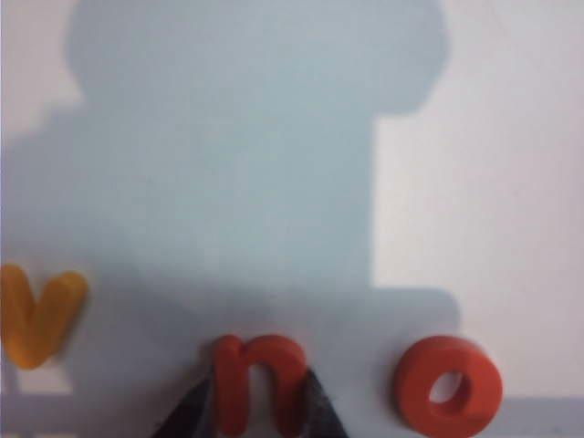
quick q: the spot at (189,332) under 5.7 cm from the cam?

no

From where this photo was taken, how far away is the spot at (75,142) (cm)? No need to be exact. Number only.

9

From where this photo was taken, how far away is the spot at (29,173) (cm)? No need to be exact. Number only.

9

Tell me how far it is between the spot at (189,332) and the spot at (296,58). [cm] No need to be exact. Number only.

7

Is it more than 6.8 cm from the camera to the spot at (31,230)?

yes

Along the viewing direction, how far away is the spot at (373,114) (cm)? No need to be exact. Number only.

9

